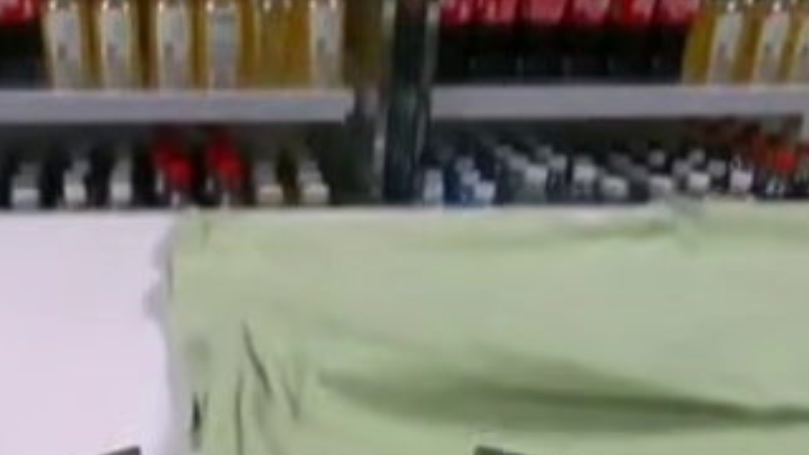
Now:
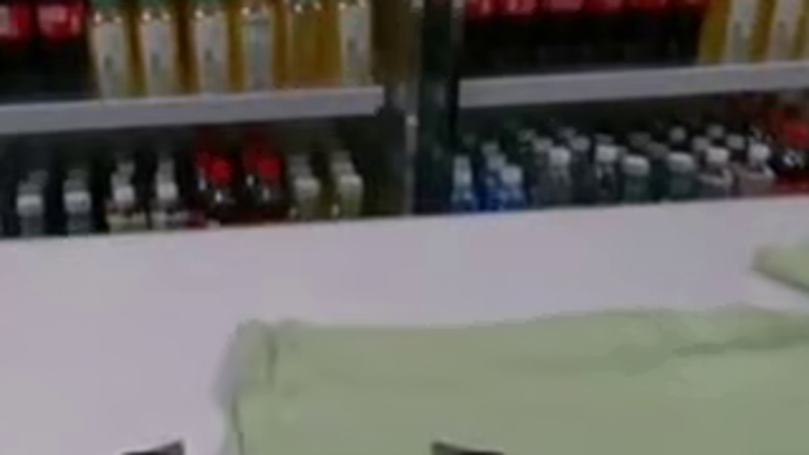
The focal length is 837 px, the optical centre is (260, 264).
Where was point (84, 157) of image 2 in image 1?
[37, 154]
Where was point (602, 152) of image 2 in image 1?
[580, 173]
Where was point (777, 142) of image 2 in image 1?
[759, 170]
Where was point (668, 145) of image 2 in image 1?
[648, 168]
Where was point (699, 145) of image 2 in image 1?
[679, 169]
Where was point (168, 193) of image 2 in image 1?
[122, 193]
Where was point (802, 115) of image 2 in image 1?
[785, 143]
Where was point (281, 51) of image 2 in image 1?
[248, 49]
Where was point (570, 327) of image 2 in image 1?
[532, 343]
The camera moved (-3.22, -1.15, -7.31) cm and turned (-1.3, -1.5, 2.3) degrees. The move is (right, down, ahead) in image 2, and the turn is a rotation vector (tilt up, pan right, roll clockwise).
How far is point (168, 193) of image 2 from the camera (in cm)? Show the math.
Match in image 1: (122, 193)
Lens distortion: small
Without the rotation = (122, 193) rotated by (1.3, 1.5, -2.3) degrees = (141, 179)
Shift in x = 141 − 168 = -27 px
Pixels from centre = 141 − 260 = -119 px
Depth = (focal length × move right − pixels from centre × move ahead) / shift = (837 × (-3.22) − (-119) × (-7.31)) / (-27) = (-2695.14 − 869.89) / (-27) = -3565.03 / (-27) = 132.0 cm
